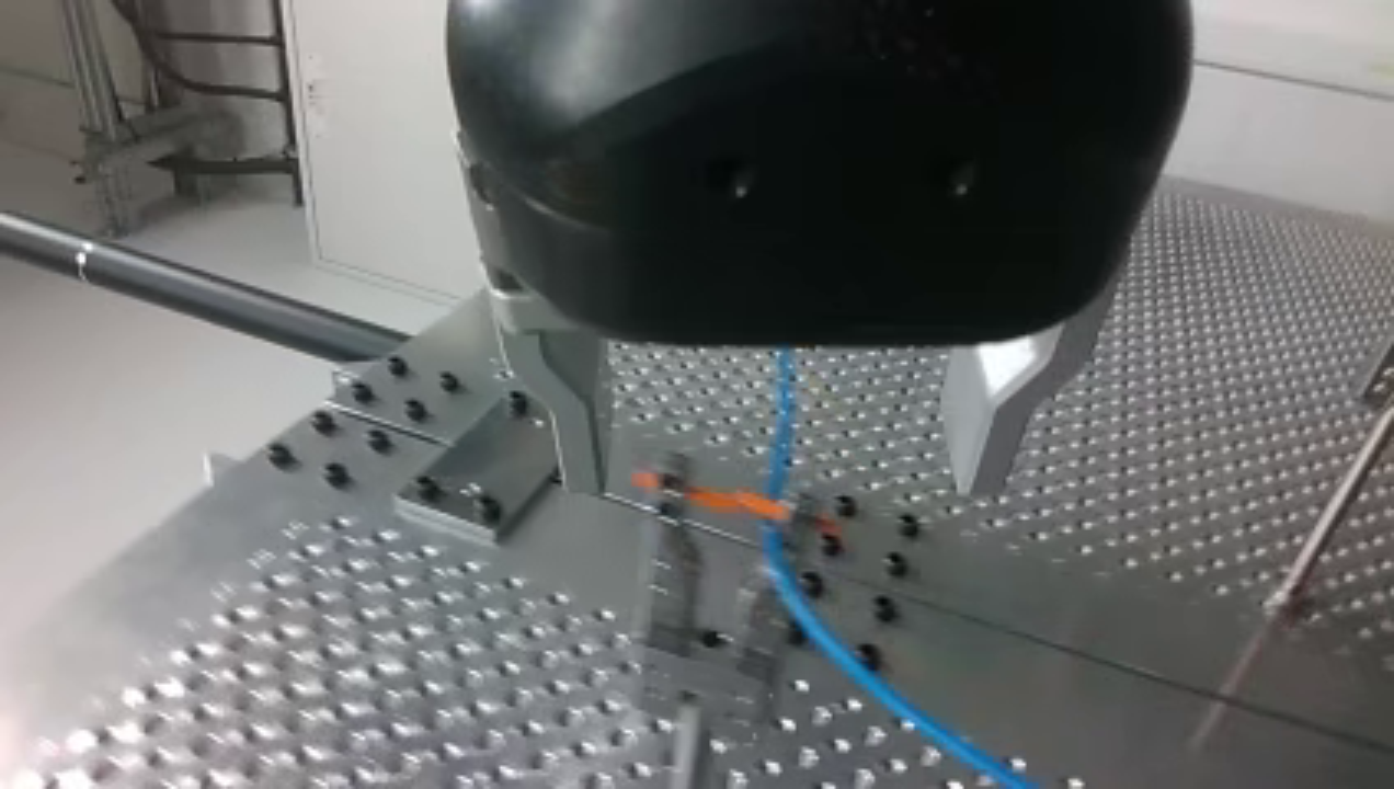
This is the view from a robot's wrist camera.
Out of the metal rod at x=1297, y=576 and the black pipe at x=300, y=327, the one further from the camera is the black pipe.
